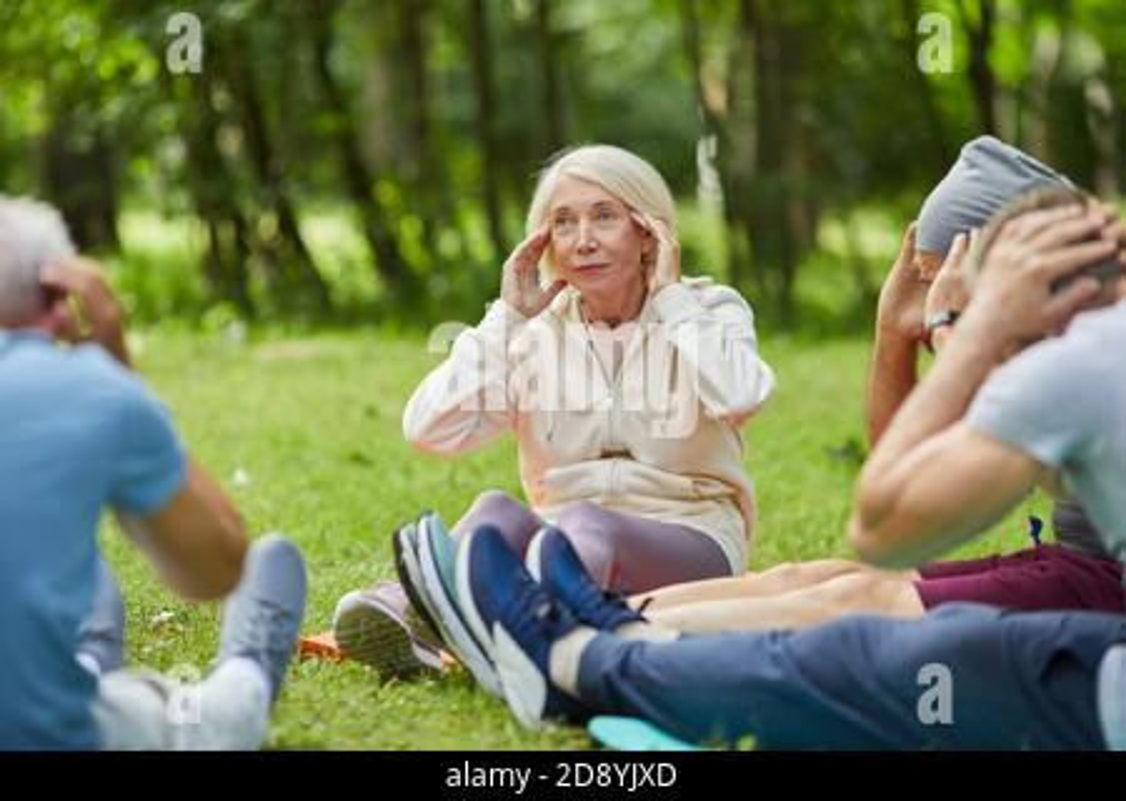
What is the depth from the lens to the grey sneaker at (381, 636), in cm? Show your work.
Opposite edges: (336, 647), (439, 647)
Physical size parallel to the image plane ≈ 22.7 cm
Size in the image = 439 − 336 = 103 px
Focal length ≈ 2180 px
Distance from the camera = focal length × physical size ÷ size in the image = 2180 × 22.7 ÷ 103 = 480.4 cm
